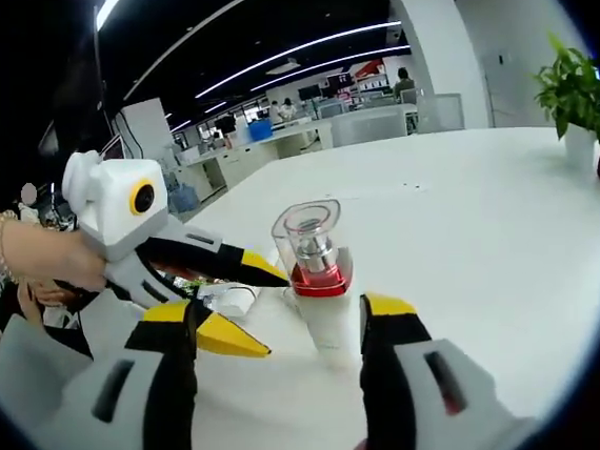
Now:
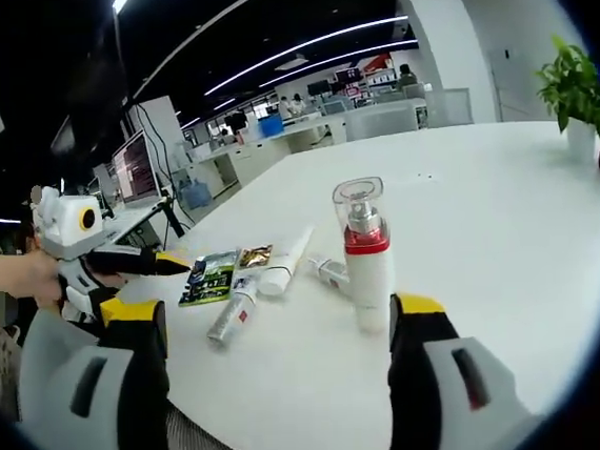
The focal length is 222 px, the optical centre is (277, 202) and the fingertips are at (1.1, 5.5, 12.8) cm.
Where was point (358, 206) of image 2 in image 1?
[305, 241]
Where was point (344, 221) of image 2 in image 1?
[291, 258]
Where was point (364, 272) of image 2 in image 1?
[322, 314]
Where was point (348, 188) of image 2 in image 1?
[295, 216]
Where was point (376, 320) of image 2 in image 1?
[340, 358]
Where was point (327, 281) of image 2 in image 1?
[293, 305]
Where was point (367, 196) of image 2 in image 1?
[320, 226]
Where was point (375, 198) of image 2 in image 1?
[330, 228]
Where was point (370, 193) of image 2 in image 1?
[323, 223]
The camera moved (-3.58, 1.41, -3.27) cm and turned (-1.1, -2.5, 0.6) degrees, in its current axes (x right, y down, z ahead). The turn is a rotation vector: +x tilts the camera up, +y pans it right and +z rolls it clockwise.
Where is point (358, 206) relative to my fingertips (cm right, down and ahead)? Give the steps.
In image 1: (305, 241)
Lens distortion: too large to triangulate
Depth ≈ 15.2 cm
Right of the camera ≈ 5.9 cm
Down from the camera ≈ 0.3 cm
From the fingertips = (right, down, depth) - fingertips = (5.9, 0.3, 15.2) - (1.1, 5.5, 12.8) = (4.8, -5.2, 2.4) cm
Between the fingers? no
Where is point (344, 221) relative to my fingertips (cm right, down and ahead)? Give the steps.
In image 1: (291, 258)
Lens distortion: small
With the camera's turn undone = (291, 258) rotated by (1.1, 2.5, -0.6) degrees = (301, 253)
Parallax in x = 301 - 344 = -43 px
Pixels from centre = 301 - 277 = 24 px
Depth = (focal length * move right - pixels from centre * move ahead) / parallax = (222 * (-3.58) - 24 * (-3.27)) / (-43) = (-794.76 - (-78.48)) / (-43) = -716.28 / (-43) = 16.7 cm
Right of the camera ≈ 5.3 cm
Down from the camera ≈ 1.5 cm
From the fingertips = (right, down, depth) - fingertips = (5.3, 1.5, 16.7) - (1.1, 5.5, 12.8) = (4.2, -4.0, 3.9) cm
Between the fingers? no
